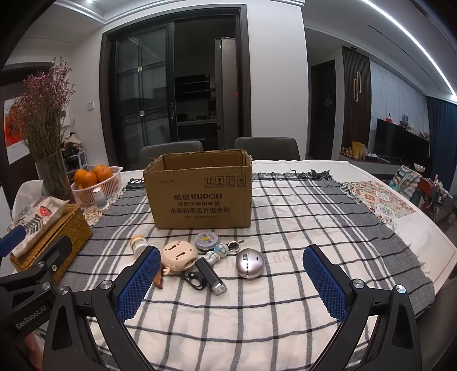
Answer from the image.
In three-dimensional space, how far apart are the little figurine keychain at pixel (218, 251) and the round tin at pixel (206, 241)? Reply in plain English. Looks like 0.041m.
From this photo, how wide is the silver egg-shaped gadget at pixel (250, 262)? Reply in plain English. About 0.049m.
How far do you reckon the silver egg-shaped gadget at pixel (250, 262) is from the open cardboard box at pixel (200, 194)? Reply in plain English. I'd say 0.169m.
What's the distance from my viewpoint to the black flashlight at pixel (210, 275)? Reply in plain English. Its depth is about 0.260m.
